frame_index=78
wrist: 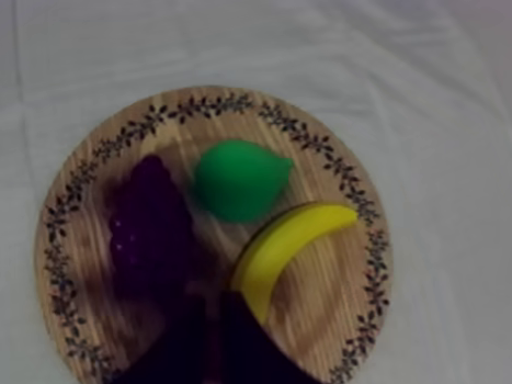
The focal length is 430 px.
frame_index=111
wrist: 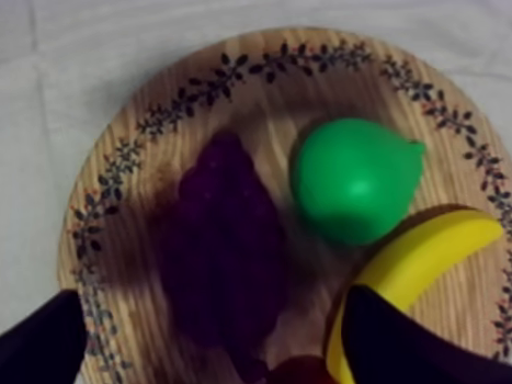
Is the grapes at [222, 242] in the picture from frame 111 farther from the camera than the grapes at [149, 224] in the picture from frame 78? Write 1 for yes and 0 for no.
0
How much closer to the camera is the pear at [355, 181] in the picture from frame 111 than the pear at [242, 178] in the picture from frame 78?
11.9 cm
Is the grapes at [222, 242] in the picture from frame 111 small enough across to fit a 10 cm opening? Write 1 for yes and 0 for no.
1
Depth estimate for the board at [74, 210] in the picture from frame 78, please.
33.2 cm
